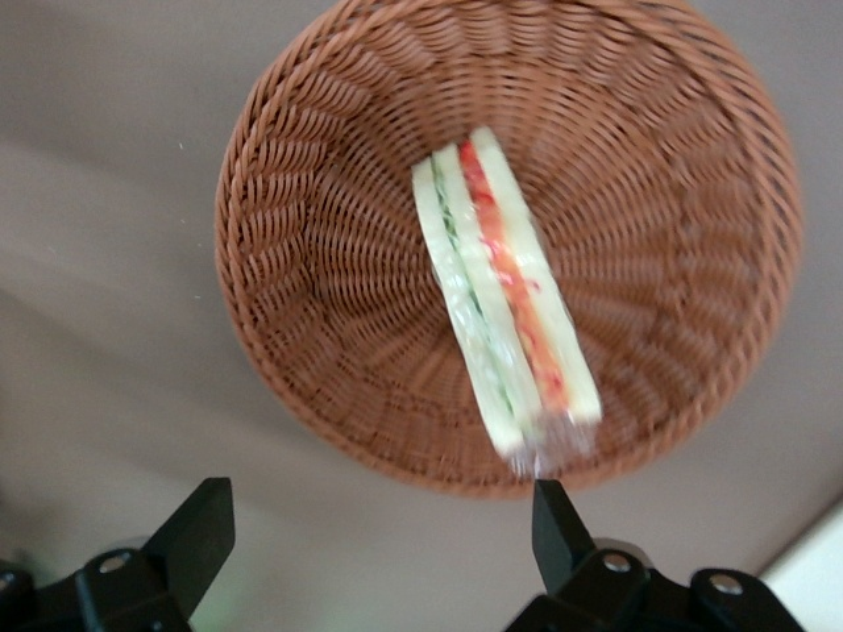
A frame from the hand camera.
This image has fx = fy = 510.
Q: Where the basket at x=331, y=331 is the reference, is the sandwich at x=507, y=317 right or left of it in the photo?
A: Right.
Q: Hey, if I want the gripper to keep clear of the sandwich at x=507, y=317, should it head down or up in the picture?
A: Down.
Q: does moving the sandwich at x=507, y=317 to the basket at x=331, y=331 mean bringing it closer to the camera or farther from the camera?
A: Farther.
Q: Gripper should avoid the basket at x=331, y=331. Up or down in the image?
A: Down.
